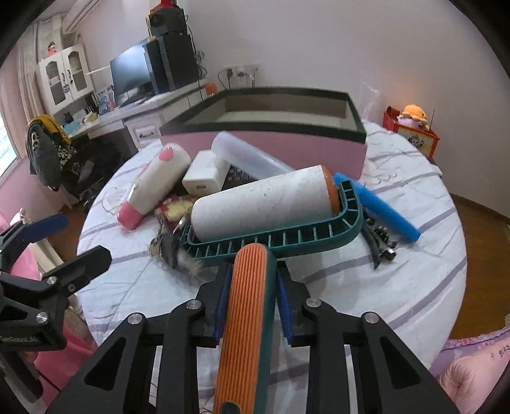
Horizontal move in the image needed to bring the lint roller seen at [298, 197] to the striped cloth seen at [406, 178]: right.
With the striped cloth seen at [406, 178] as reference, camera depth of the lint roller: closer.
